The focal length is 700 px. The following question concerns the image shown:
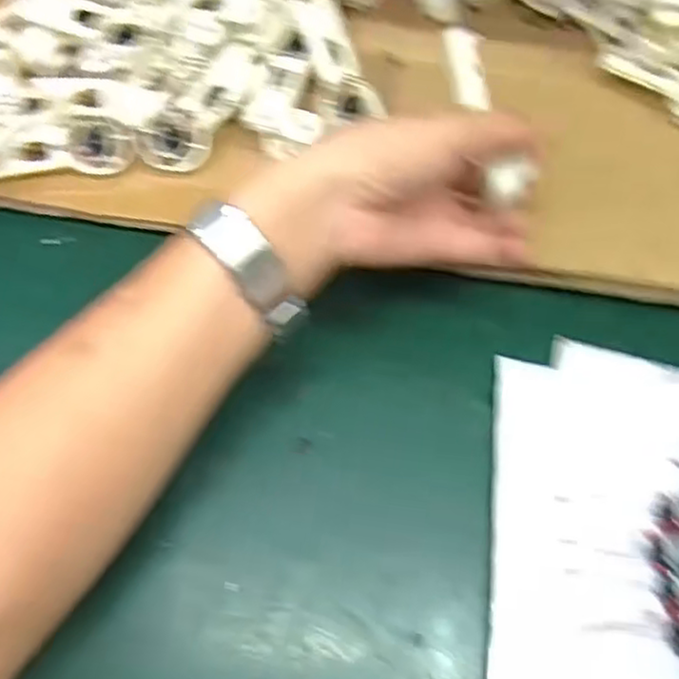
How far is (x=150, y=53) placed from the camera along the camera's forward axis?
17.94 inches

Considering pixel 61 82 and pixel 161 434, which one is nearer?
pixel 161 434

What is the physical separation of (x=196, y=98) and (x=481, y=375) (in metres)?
0.248

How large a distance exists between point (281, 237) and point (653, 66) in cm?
35.0

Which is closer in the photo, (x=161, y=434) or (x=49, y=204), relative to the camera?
(x=161, y=434)

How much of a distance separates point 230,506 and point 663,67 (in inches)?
16.89

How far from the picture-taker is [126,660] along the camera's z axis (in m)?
0.323

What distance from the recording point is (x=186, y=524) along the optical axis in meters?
0.362

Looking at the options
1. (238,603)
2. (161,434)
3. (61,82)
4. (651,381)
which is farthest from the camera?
(61,82)

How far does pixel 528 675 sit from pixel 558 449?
12.0 cm

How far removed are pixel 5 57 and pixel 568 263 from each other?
14.97 inches

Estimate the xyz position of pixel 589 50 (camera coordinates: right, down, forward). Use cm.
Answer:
(20.1, -23.2, 56.1)

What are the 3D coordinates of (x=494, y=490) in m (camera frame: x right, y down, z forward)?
(0.083, 0.080, 0.373)

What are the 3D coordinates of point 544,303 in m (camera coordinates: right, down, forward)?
(0.126, -0.022, 0.430)

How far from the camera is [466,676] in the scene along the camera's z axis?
13.05 inches

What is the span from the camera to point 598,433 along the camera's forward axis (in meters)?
0.400

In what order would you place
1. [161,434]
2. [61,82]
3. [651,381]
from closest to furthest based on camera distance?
[161,434] < [651,381] < [61,82]

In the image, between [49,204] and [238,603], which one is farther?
[49,204]

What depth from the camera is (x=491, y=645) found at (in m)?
0.334

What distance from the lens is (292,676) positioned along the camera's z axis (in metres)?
0.335

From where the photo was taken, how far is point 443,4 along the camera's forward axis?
0.559 meters

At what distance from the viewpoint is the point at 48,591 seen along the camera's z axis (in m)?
0.284

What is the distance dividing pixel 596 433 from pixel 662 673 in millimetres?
125
